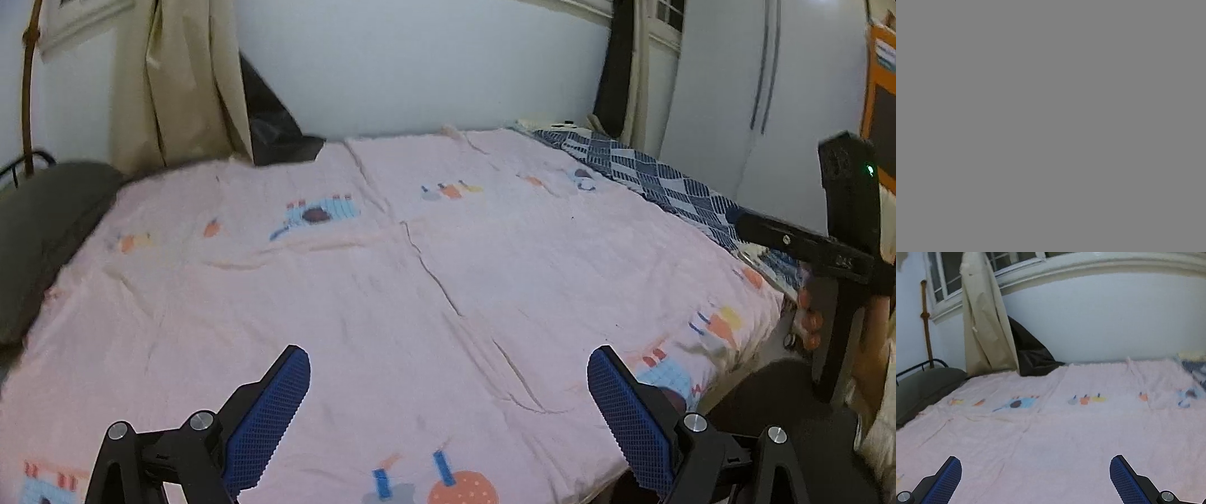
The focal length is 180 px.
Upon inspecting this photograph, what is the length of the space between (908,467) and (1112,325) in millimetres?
1031

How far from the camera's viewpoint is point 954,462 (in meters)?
0.085

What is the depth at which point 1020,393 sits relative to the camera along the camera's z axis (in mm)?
705

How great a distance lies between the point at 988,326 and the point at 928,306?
70.0 cm

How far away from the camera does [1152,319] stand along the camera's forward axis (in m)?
0.822

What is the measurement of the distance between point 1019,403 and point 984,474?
0.326 m

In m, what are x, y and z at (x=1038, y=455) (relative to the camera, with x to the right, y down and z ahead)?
(-0.024, 0.156, 0.350)

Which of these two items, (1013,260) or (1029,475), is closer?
(1029,475)

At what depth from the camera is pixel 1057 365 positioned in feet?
3.219

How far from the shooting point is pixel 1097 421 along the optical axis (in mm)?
432

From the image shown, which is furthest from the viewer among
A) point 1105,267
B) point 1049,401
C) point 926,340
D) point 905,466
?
point 926,340

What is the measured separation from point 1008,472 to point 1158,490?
27.5cm

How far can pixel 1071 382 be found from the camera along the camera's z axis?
718 millimetres

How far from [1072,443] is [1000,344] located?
81.8 cm

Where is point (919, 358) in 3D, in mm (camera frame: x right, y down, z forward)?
(-943, -178, 1103)

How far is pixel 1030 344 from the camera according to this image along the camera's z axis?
104.6 cm

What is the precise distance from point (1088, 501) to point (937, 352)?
4.734 feet

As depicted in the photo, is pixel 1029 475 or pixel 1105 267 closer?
pixel 1029 475

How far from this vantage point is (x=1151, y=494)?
6.3cm

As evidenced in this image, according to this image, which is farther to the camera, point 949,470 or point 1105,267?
point 1105,267

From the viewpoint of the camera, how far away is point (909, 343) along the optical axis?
1019mm

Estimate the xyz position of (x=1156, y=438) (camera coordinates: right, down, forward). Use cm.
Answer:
(22.5, 11.5, 32.7)

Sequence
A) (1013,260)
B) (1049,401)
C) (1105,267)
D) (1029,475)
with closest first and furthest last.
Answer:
1. (1029,475)
2. (1049,401)
3. (1105,267)
4. (1013,260)
